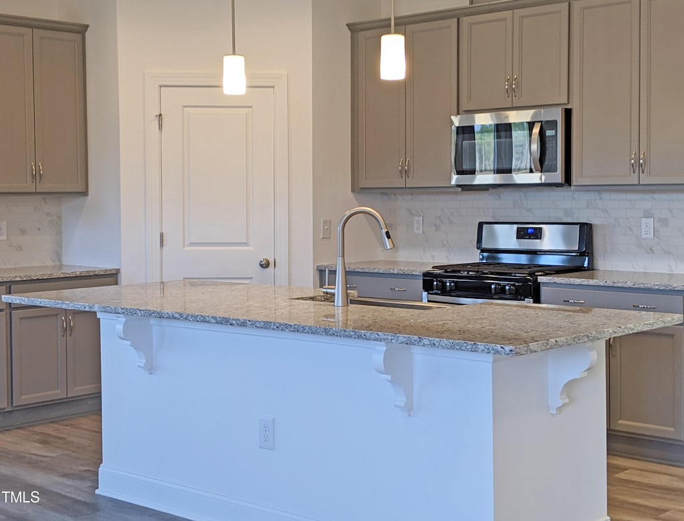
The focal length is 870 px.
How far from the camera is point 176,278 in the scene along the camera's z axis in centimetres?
535

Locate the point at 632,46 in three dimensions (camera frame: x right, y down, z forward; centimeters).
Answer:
(150, -110, 445)

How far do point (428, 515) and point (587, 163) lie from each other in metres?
2.52

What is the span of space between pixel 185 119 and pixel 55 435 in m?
2.00

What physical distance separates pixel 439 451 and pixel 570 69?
270cm

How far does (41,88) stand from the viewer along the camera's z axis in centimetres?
530

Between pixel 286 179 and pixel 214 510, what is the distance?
2.42m

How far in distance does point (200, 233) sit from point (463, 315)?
2807 millimetres

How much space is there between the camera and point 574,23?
464 centimetres

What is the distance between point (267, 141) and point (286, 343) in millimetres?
2393

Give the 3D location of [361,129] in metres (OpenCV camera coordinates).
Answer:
(0.12, -0.83, 5.50)

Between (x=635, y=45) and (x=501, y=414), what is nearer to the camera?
(x=501, y=414)

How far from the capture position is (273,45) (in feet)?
17.3

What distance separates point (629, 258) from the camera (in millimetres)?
4812

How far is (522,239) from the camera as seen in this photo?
5152 millimetres

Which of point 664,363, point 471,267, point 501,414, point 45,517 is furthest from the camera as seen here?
point 471,267

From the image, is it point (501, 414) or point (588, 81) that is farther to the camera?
point (588, 81)

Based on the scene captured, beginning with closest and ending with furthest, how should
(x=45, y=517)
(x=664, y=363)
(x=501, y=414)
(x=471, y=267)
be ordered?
(x=501, y=414)
(x=45, y=517)
(x=664, y=363)
(x=471, y=267)

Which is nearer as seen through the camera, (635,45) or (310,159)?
(635,45)

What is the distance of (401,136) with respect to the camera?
5359mm

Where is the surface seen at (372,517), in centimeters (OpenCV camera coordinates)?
(10, 86, 290)

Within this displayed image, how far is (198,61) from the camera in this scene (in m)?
5.25

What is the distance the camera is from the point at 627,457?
434cm
